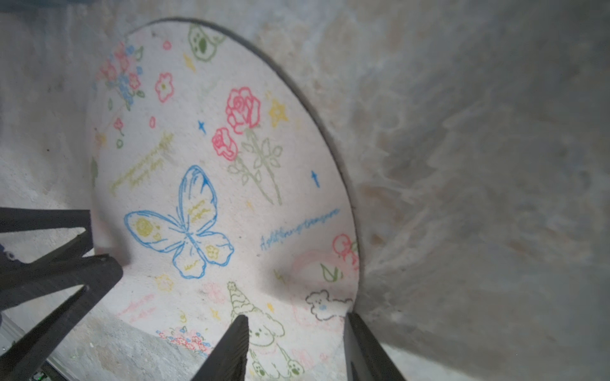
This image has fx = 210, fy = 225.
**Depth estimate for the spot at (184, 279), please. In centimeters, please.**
I'd say 13.5 cm.

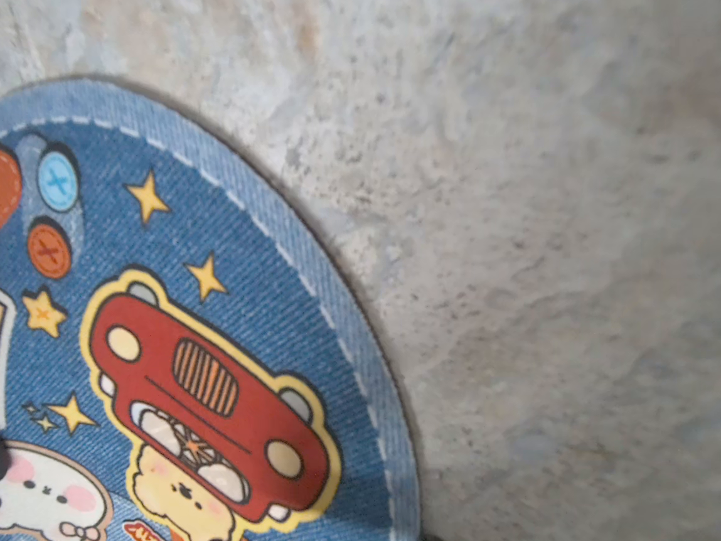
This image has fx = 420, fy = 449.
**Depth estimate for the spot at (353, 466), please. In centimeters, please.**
I'd say 8.4 cm.

